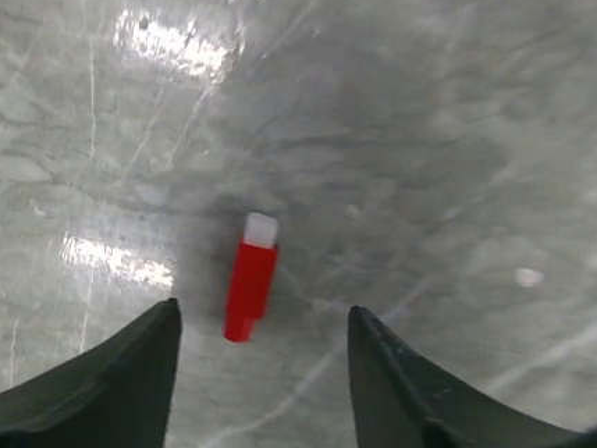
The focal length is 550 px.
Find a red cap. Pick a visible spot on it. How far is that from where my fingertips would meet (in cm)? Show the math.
Where the fingertips would meet: pixel (264, 317), depth ≈ 14.9 cm
Red cap: pixel (249, 280), depth ≈ 16.6 cm
Forward = object depth - fingertip depth = 16.6 - 14.9 = 1.7 cm
Right of the fingertips ≈ -0.5 cm
Down from the fingertips ≈ -0.9 cm
Straight-line distance = sqrt(forward^2 + right^2 + down^2) = sqrt(1.7^2 + (-0.5)^2 + (-0.9)^2) = 2.0 cm
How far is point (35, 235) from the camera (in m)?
0.17
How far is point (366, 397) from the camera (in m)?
0.11
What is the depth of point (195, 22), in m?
0.16
